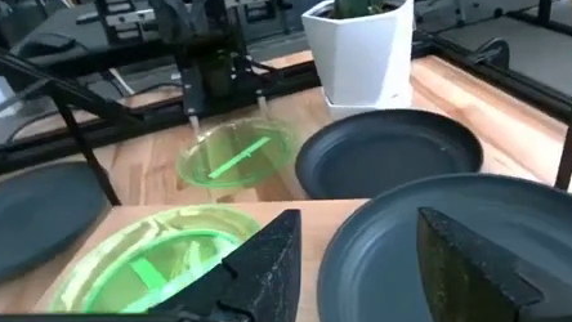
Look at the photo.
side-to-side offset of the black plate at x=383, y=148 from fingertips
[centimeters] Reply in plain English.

The arm's lateral step to align the jaws with the black plate at x=383, y=148 is 6.2 centimeters right.

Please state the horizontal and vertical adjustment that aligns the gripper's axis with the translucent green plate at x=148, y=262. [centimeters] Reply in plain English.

To center the translucent green plate at x=148, y=262 on the tool axis, the gripper moves 14.9 centimeters left and 14.3 centimeters down.

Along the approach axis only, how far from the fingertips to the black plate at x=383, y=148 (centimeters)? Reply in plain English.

The black plate at x=383, y=148 lies ahead of the gripper tips, along the gripper axis, by 37.1 centimeters.

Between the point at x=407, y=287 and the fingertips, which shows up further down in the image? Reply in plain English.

In the image, the point at x=407, y=287 appears further down.

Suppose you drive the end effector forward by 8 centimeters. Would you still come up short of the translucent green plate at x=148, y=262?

Yes.

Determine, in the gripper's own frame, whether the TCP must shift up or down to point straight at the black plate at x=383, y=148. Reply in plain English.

To aim directly at the black plate at x=383, y=148, the end effector must shift, in its own frame, down.

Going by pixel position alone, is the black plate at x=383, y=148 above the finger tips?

Yes.

